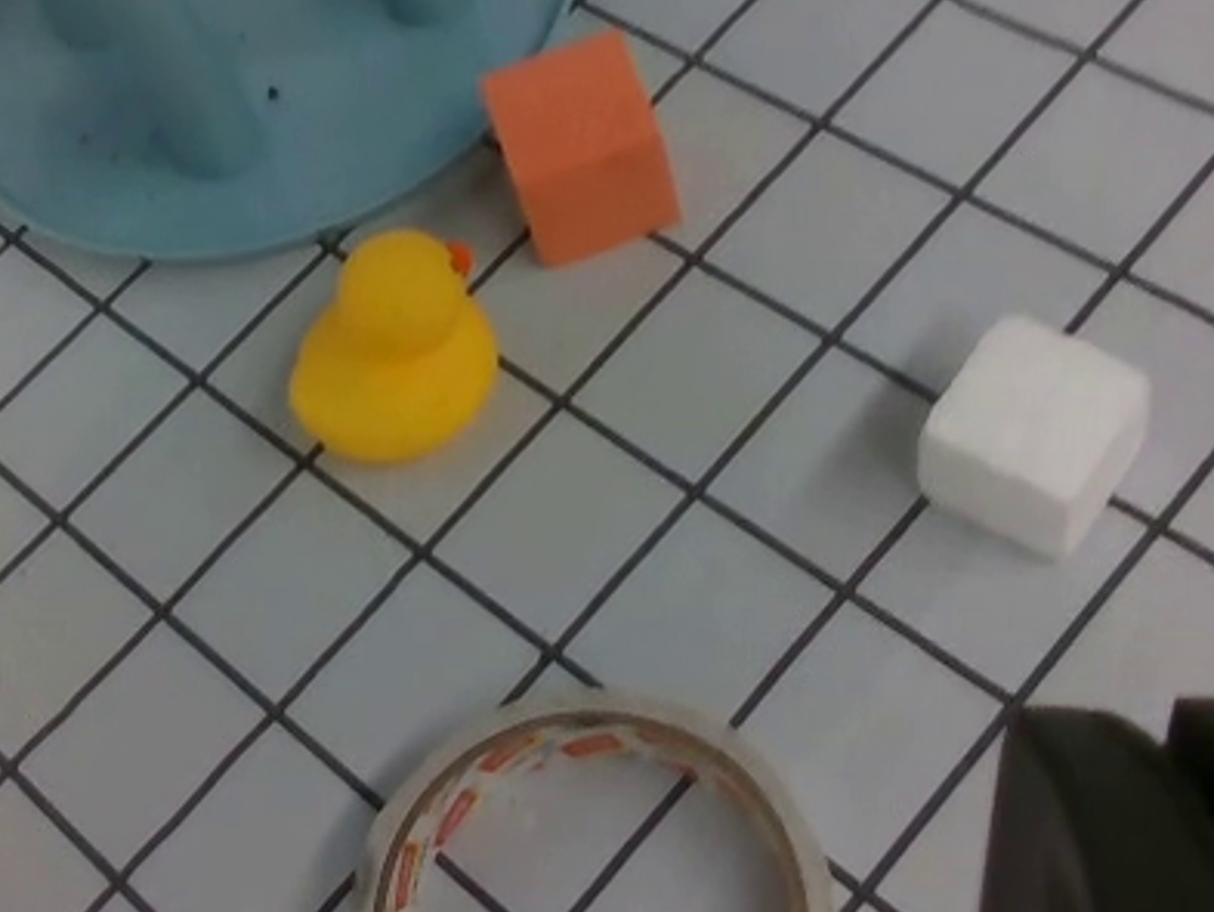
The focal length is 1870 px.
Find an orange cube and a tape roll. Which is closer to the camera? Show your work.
Orange cube: at (582, 143), depth ≈ 44.5 cm
Tape roll: at (560, 731), depth ≈ 38.6 cm
Compare the depths: 38.6 < 44.5
Closer: tape roll
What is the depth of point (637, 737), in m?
0.386
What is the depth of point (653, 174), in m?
0.451
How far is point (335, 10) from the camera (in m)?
0.546
